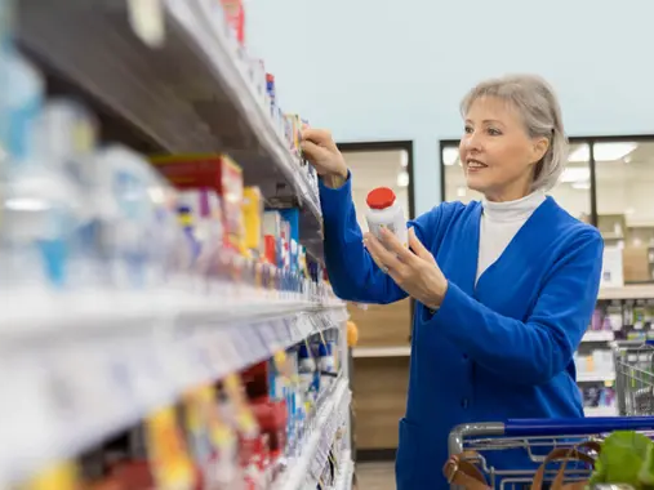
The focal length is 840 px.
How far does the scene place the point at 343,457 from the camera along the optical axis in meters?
3.66

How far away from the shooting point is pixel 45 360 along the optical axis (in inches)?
18.4

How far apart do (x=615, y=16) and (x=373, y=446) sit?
14.6 feet

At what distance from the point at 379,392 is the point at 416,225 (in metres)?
4.65

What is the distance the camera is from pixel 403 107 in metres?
7.64

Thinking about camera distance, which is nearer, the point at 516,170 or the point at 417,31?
the point at 516,170

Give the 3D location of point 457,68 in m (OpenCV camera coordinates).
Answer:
(1.19, -1.61, 7.65)

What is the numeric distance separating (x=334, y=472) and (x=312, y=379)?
65 cm

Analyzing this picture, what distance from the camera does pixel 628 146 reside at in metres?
7.74

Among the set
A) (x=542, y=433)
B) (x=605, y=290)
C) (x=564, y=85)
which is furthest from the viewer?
(x=564, y=85)

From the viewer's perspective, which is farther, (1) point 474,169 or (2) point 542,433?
(1) point 474,169

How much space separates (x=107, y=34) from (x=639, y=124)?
7336 mm

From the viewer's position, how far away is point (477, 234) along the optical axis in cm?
231

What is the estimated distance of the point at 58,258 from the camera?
534 mm

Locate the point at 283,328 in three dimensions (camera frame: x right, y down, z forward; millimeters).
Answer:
(-77, 146, 1481)

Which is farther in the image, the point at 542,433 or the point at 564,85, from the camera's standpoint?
the point at 564,85

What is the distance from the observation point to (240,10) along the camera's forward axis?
1.31 meters

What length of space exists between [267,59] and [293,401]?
6.29 meters

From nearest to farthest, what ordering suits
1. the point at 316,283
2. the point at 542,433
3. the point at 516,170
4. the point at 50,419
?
the point at 50,419 → the point at 542,433 → the point at 516,170 → the point at 316,283

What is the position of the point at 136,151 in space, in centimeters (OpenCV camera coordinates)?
(-30, -15, 135)

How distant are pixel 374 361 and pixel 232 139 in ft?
18.6

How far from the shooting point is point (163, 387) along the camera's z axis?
2.05 feet

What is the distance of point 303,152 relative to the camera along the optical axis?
84.3 inches
